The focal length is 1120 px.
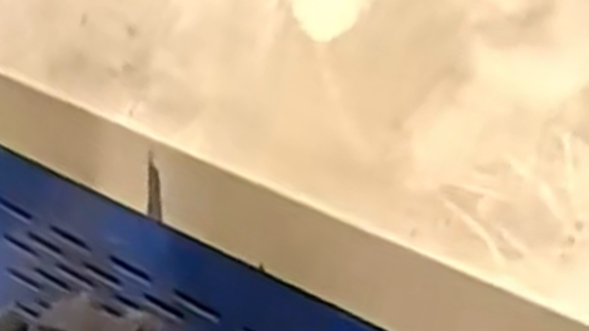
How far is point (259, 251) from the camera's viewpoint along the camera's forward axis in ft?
2.262

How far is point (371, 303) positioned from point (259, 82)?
6.02 inches

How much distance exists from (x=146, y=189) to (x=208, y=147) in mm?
79

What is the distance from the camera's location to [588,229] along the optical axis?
0.556 m

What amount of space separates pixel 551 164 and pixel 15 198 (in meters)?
0.446

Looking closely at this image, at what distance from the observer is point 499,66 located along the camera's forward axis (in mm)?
621

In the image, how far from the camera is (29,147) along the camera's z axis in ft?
2.687

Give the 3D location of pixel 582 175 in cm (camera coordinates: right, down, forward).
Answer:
(14.7, 0.5, 56.8)

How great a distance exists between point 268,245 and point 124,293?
0.180 m

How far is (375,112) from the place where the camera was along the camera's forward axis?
645 mm

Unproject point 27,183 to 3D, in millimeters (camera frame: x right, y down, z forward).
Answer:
(-197, 13, 840)

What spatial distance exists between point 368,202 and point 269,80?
0.367 feet

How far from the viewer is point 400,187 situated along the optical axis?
2.010 feet

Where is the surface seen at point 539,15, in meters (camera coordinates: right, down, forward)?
(0.137, -0.084, 0.626)

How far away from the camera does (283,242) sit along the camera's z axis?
672mm

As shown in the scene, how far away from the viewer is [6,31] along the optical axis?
2.628 ft

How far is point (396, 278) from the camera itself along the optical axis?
0.616 metres

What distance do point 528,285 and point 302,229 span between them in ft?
0.486
